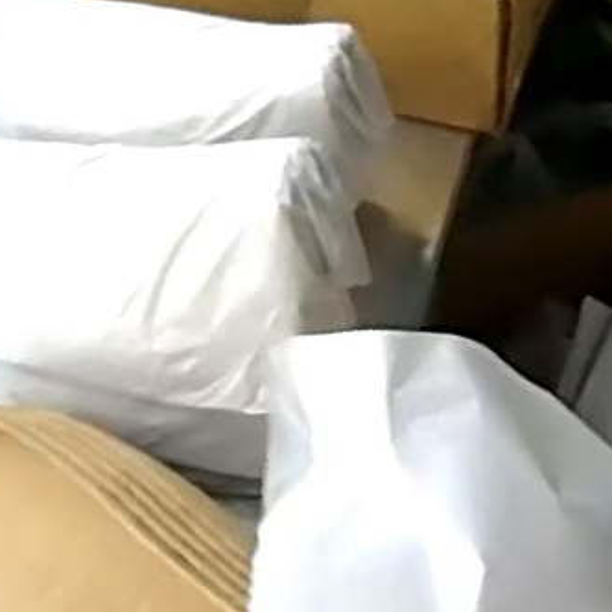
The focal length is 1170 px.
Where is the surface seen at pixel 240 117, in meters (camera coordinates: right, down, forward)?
(-0.029, -0.085, 0.524)

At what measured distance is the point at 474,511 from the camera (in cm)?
21.1

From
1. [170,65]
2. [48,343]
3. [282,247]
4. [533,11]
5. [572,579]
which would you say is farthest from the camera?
[533,11]

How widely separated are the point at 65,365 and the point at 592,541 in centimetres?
30.8

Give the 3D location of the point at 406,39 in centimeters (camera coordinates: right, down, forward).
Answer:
(5.2, -13.8, 60.1)

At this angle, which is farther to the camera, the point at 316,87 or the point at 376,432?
the point at 316,87

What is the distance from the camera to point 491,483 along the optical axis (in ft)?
0.70

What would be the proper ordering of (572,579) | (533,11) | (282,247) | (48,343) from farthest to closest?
(533,11) → (48,343) → (282,247) → (572,579)

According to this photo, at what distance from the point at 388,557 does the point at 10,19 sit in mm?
445

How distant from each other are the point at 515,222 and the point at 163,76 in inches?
18.66

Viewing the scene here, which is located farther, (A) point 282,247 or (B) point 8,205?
(B) point 8,205

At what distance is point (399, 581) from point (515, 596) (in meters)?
0.02

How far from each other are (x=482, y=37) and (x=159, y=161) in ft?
0.65

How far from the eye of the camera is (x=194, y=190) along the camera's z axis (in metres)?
0.46

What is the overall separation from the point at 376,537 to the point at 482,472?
22 millimetres

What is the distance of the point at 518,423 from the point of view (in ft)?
0.73

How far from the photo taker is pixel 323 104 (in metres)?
0.51

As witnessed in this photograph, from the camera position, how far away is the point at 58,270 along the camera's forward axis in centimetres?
48.4

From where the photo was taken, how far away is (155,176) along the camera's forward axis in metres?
0.47

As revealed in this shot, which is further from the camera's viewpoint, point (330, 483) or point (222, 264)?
point (222, 264)

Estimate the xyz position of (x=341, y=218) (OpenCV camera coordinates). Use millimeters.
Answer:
(14, -35, 467)

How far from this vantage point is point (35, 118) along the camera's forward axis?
55.5 cm

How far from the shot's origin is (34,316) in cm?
49.2
